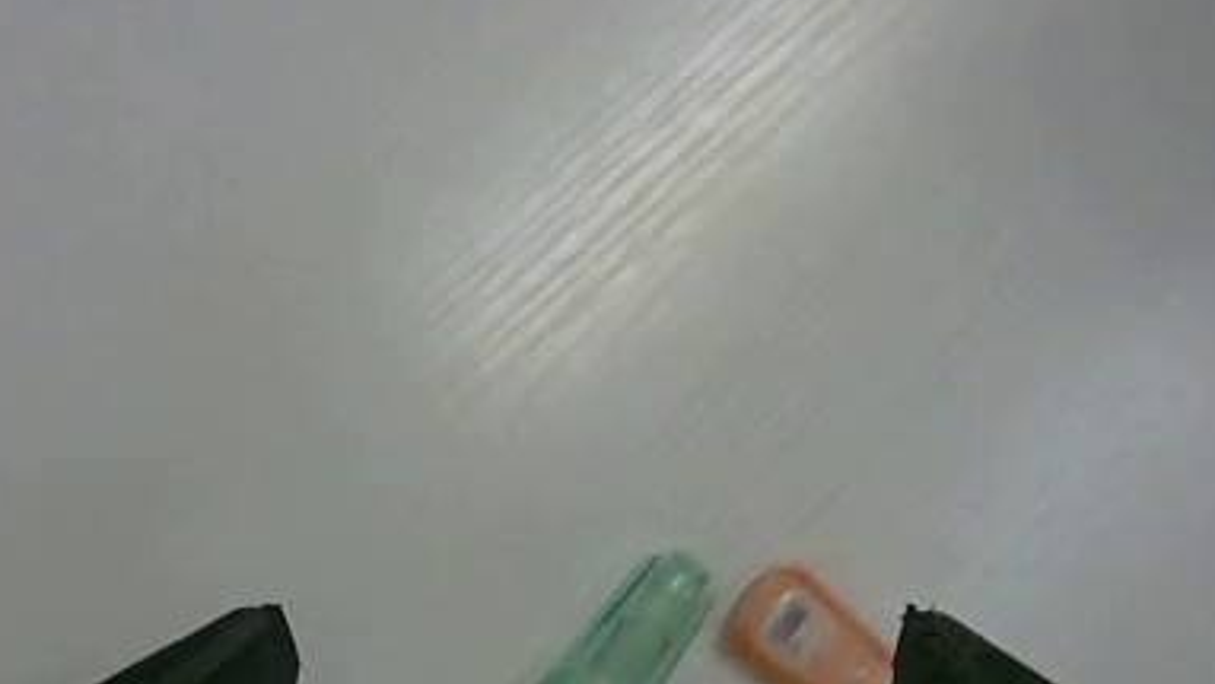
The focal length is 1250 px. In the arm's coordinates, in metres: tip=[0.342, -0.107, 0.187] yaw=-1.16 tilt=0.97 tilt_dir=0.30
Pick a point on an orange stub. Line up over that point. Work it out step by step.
Orange stub: pixel (793, 628)
Going straight down, the gripper lands at: (504, 621)
Offset right in the picture ≈ 0.073 m
Offset up in the picture ≈ -0.002 m
Picture right, in the arm's axes = (cos(yaw), sin(yaw)) = (cos(-1.16), sin(-1.16)) = (0.399, -0.917)
Picture up, in the arm's axes = (-sin(yaw), cos(yaw)) = (0.917, 0.399)
Move = offset right · picture right + offset up · picture up = 0.073 · (0.399, -0.917) + (-0.002) · (0.917, 0.399) = (0.027, -0.068) m
Target = tip + move = (0.342, -0.107) + (0.027, -0.068) = (0.369, -0.175) m
Length of the move = √(0.027² + (-0.068)²) = 0.073 m
Lined up already (within 0.02 m)? 0.073 ≥ 0.02, so no
